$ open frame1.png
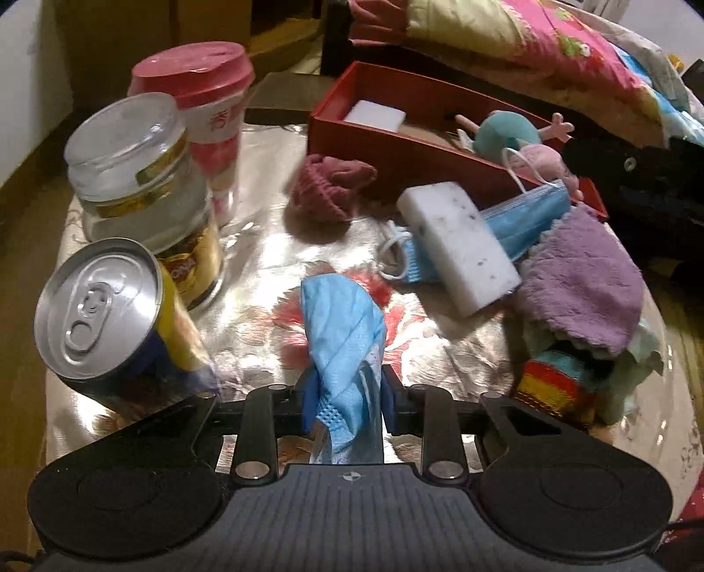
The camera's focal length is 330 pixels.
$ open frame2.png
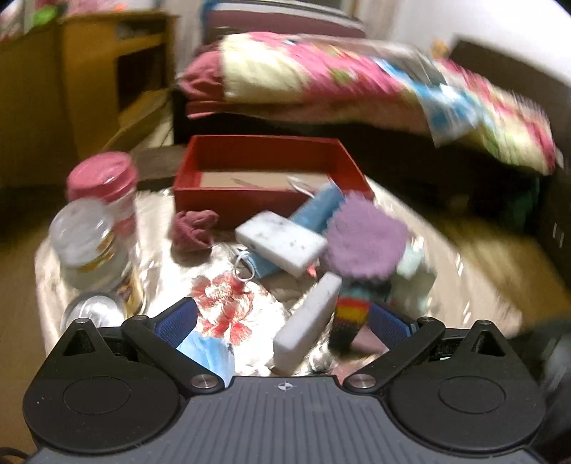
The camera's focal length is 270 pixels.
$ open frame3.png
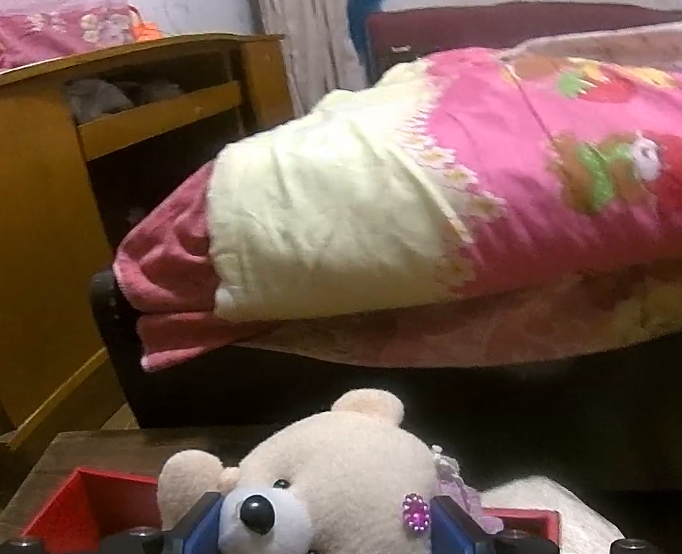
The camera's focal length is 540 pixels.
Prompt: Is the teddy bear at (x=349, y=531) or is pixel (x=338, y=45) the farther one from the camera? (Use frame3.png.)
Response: Pixel (x=338, y=45)

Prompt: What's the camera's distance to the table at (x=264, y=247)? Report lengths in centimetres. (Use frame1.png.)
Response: 24.2 cm

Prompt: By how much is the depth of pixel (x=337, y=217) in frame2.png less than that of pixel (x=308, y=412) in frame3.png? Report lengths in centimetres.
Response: 8.7 cm

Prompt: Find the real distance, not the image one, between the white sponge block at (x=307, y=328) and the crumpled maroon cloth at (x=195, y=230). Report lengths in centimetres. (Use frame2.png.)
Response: 18.3 cm

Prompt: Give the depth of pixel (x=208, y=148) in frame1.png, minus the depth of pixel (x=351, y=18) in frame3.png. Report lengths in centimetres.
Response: -231.5 cm

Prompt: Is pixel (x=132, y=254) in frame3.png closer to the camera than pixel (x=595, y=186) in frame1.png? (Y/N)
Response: Y

